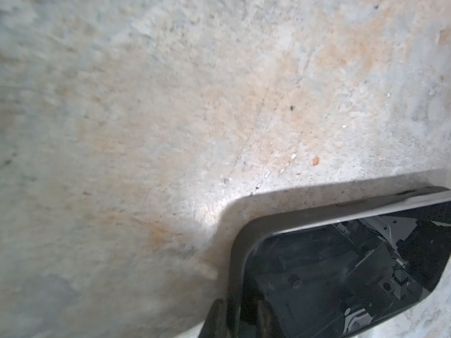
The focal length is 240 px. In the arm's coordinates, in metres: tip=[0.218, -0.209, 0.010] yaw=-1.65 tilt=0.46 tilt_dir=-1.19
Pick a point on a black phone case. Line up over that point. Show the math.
Black phone case: at (236, 261)
Spot straight below the gripper: (233, 313)
Error right in the picture ≈ 0.000 m
Error up in the picture ≈ 0.023 m
Picture right, in the arm's axes = (cos(yaw), sin(yaw)) = (cos(-1.65), sin(-1.65)) = (-0.079, -0.997)
Picture up, in the arm's axes = (-sin(yaw), cos(yaw)) = (0.997, -0.079)
Move = error right · picture right + error up · picture up = 0.000 · (-0.079, -0.997) + 0.023 · (0.997, -0.079) = (0.023, -0.002) m
Goal = tip + move = (0.218, -0.209) + (0.023, -0.002) = (0.241, -0.211) m
Length of the move = √(0.023² + (-0.002)²) = 0.023 m
Lined up to begin with (within 0.02 m)? 0.023 ≥ 0.02, so no
